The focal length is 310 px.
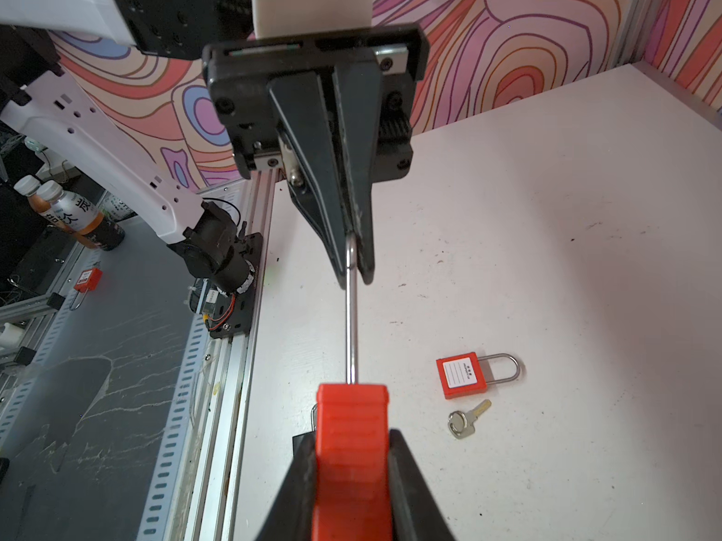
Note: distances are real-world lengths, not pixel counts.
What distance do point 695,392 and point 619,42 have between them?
0.611m

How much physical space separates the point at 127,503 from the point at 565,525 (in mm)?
497

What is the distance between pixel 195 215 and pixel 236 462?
305 millimetres

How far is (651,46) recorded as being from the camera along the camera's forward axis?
585 mm

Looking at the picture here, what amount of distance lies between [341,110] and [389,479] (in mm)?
121

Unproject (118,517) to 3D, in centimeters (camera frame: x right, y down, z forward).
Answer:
(-30.9, 29.4, 38.0)

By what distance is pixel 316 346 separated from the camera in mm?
440

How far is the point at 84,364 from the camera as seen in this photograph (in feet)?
1.761

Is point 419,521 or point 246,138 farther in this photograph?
point 246,138

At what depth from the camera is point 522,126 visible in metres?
0.571

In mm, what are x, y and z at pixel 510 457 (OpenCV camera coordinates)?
(148, 174, 316)

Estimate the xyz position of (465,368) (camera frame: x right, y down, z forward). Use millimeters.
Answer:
(115, 103, 352)

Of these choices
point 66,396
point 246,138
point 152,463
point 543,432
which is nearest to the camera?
point 246,138

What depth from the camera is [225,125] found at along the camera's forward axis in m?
0.147

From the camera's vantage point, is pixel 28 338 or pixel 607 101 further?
pixel 28 338

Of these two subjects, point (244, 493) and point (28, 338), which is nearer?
point (244, 493)

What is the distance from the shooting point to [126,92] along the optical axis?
58.9 cm

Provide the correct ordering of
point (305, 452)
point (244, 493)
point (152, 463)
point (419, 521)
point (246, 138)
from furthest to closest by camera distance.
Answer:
1. point (152, 463)
2. point (244, 493)
3. point (246, 138)
4. point (305, 452)
5. point (419, 521)

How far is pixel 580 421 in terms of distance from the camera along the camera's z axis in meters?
0.317

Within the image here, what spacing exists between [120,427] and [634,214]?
0.774 m

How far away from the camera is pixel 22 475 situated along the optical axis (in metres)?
0.448

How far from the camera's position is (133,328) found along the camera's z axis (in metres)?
0.555

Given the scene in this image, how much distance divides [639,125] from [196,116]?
0.789 metres
